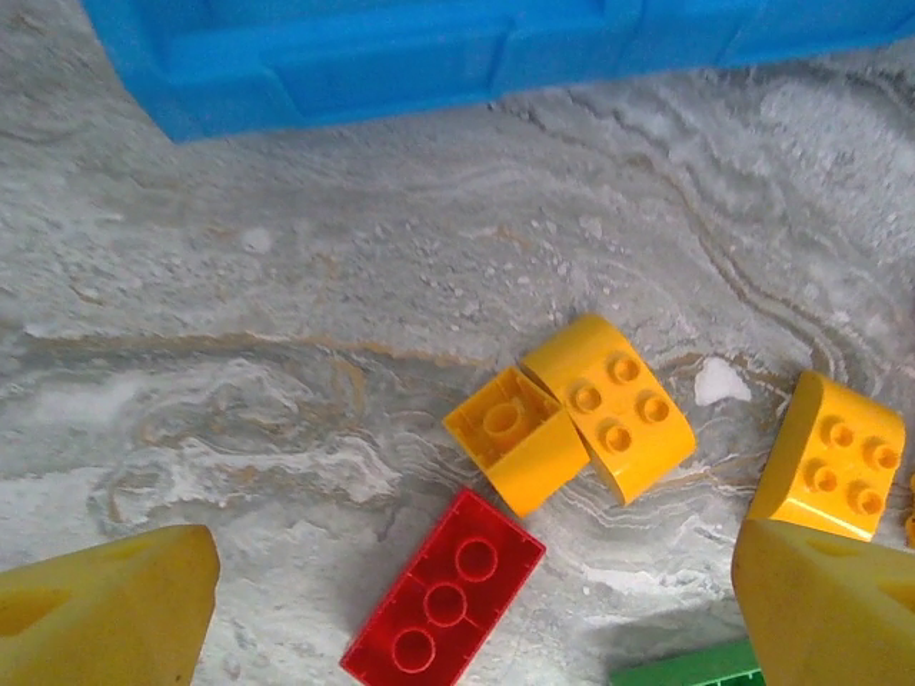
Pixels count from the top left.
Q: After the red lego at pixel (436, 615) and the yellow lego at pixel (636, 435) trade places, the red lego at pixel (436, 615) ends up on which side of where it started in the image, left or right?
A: right
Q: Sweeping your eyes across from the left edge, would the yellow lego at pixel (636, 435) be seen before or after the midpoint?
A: after
